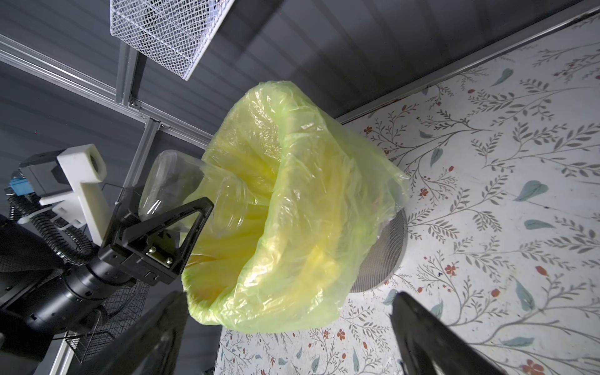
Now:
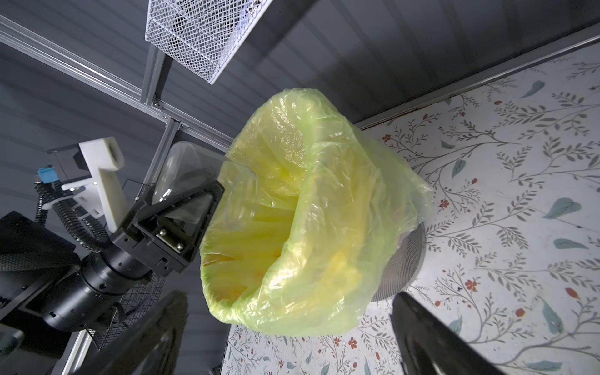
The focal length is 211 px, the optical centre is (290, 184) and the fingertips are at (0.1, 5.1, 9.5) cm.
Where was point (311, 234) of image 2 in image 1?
[285, 228]
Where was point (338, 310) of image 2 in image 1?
[317, 303]
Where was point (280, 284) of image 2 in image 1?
[256, 281]
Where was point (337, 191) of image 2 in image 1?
[309, 183]
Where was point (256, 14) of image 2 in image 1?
[225, 5]
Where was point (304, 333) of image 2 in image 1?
[287, 328]
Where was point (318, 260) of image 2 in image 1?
[294, 254]
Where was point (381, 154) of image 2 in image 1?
[357, 145]
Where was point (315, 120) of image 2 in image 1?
[288, 112]
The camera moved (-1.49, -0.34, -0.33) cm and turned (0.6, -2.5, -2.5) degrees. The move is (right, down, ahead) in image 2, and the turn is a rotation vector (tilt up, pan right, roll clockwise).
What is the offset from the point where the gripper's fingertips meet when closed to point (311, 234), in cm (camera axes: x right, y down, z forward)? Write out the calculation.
In image 1: (285, 228)
Lens distortion: small
Corrected for the turn = (285, 228) rotated by (-0.6, 2.5, 2.5) degrees = (292, 230)
Parallax in x = 292 − 311 = -19 px
Pixels from centre = 292 − 290 = 2 px
Depth = (focal length × move right − pixels from centre × move ahead) / parallax = (211 × (-1.49) − 2 × (-0.33)) / (-19) = (-314.39 − (-0.66)) / (-19) = -313.73 / (-19) = 16.5 cm
Right of the camera ≈ 1.6 cm
Down from the camera ≈ 3.7 cm
From the fingertips = (right, down, depth) − fingertips = (1.6, 3.7, 16.5) − (0.1, 5.1, 9.5) = (1.5, -1.4, 7.0) cm
Would closing now pinch that exact spot? no
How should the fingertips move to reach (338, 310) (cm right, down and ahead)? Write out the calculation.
In image 1: (317, 303)
Lens distortion: small
Corrected for the turn = (317, 303) rotated by (-0.6, 2.5, 2.5) degrees = (321, 308)
Parallax in x = 321 − 338 = -17 px
Pixels from centre = 321 − 290 = 31 px
Depth = (focal length × move right − pixels from centre × move ahead) / parallax = (211 × (-1.49) − 31 × (-0.33)) / (-17) = (-314.39 − (-10.23)) / (-17) = -304.16 / (-17) = 17.9 cm
Right of the camera ≈ 4.1 cm
Down from the camera ≈ 10.0 cm
From the fingertips = (right, down, depth) − fingertips = (4.1, 10.0, 17.9) − (0.1, 5.1, 9.5) = (4.0, 4.9, 8.4) cm
Would closing now pinch that exact spot? no
